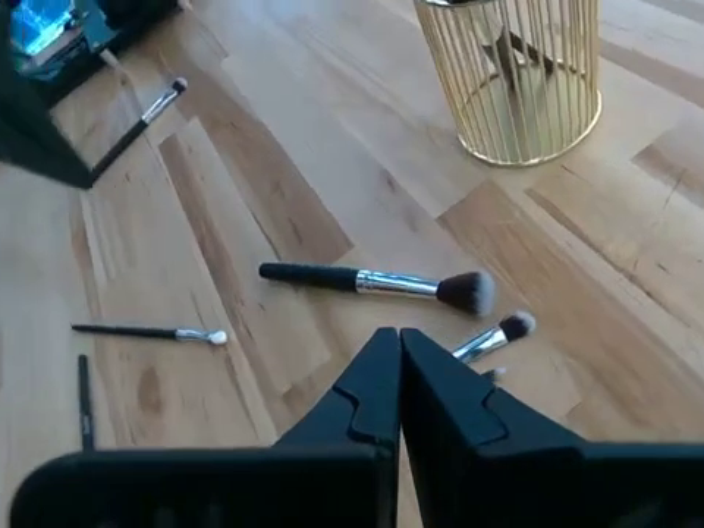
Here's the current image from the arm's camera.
- the thick-headed brush at column 373, row 279 to the cup at column 515, row 110 straight line: 11 centimeters
- depth at point column 697, row 260: 20 centimeters
- line length point column 198, row 255 to point column 521, row 345: 22 centimeters
- depth reading for point column 119, row 321: 33 centimeters
- estimated depth of the cup at column 515, row 110: 23 centimeters
- range to point column 198, row 255: 33 centimeters
- true distance point column 439, row 266 to point column 509, row 385: 7 centimeters
